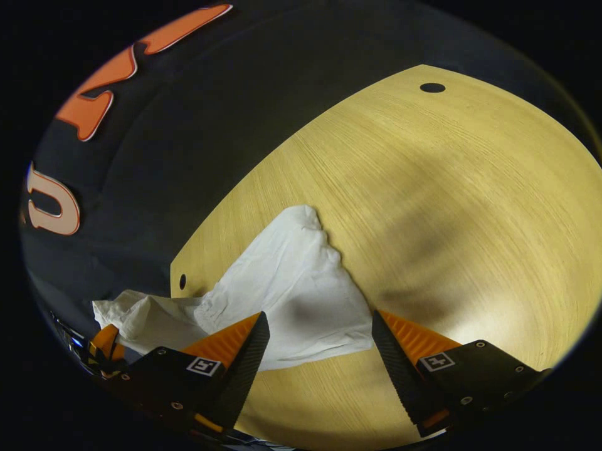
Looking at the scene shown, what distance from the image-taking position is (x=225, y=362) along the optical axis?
0.074 meters

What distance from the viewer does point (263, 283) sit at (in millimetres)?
271

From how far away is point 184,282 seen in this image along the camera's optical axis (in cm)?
56.0

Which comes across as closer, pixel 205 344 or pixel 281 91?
pixel 205 344

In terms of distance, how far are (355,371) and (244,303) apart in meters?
0.199

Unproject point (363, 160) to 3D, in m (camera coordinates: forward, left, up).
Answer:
(0.293, -0.098, 0.119)

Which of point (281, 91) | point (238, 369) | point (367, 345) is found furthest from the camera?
point (281, 91)

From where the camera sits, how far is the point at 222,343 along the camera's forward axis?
9.5cm

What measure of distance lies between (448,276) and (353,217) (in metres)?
0.150

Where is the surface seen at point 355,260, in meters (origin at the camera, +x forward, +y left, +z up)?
(0.236, -0.067, -0.049)

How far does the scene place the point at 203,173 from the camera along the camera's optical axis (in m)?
0.465

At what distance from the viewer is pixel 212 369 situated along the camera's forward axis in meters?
0.061

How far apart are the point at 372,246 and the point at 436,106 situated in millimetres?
318

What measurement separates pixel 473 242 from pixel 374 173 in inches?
6.83

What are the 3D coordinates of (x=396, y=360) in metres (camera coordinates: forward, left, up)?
(0.075, -0.050, -0.083)

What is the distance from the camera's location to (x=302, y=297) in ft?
0.715

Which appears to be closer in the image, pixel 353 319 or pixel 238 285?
pixel 353 319

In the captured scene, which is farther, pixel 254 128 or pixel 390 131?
pixel 254 128

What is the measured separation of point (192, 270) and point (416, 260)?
1.926 feet

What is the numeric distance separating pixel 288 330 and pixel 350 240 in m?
0.152

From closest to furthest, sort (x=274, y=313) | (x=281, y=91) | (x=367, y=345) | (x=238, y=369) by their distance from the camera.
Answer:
1. (x=238, y=369)
2. (x=367, y=345)
3. (x=274, y=313)
4. (x=281, y=91)

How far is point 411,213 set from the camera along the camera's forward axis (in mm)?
213

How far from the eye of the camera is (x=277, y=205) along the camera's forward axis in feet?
1.266
